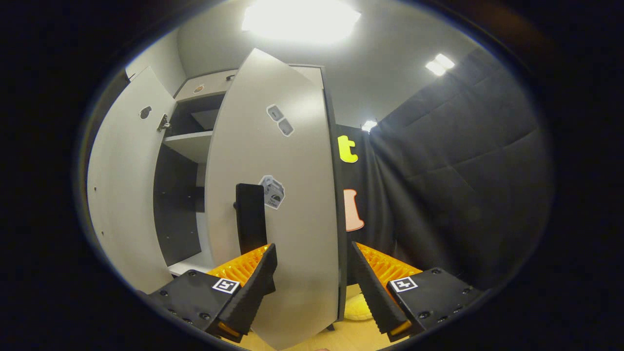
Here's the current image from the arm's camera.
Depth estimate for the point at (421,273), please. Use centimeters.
6.6 cm
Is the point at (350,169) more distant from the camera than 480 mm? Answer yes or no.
Yes
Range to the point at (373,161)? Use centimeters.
123.8 cm
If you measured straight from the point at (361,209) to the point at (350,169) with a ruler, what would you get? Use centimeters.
35.1 cm
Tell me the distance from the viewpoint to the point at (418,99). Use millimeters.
810 mm
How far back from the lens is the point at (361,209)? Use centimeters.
106.2 cm
